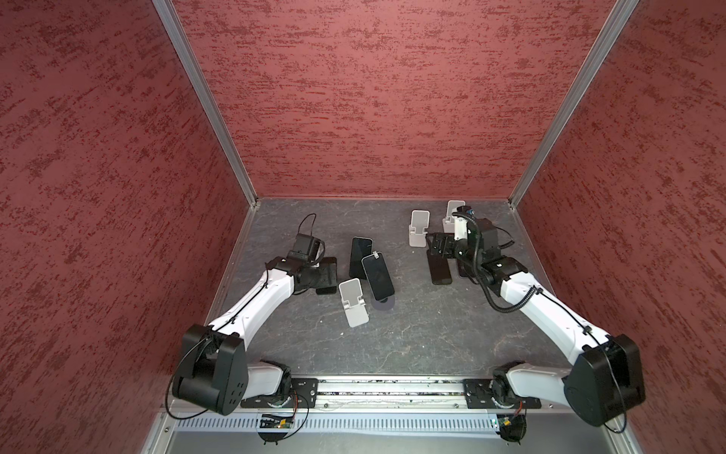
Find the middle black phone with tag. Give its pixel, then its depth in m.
(439, 268), 1.014 m
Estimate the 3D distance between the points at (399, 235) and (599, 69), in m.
0.81
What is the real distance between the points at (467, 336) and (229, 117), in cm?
109.5
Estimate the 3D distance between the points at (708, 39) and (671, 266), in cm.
47.3
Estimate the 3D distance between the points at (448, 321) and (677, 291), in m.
0.54
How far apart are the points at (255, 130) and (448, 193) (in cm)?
83.6
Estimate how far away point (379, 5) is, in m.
0.71
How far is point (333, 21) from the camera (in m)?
0.74
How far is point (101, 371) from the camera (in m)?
0.57
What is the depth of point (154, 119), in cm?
70.5
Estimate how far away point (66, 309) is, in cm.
50.9
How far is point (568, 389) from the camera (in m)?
0.46
